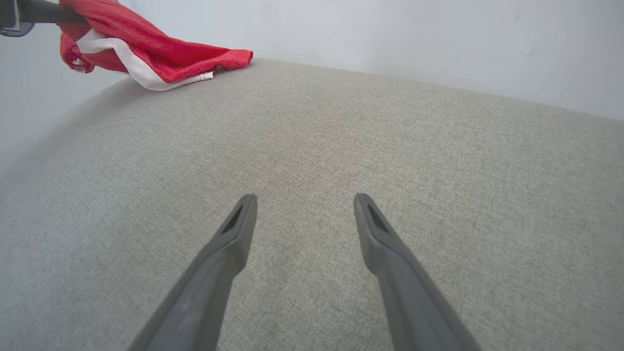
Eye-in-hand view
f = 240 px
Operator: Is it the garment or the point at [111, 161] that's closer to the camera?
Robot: point at [111, 161]
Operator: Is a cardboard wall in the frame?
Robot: No.
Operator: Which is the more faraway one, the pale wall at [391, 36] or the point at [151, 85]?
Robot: pale wall at [391, 36]
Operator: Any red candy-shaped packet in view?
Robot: No.
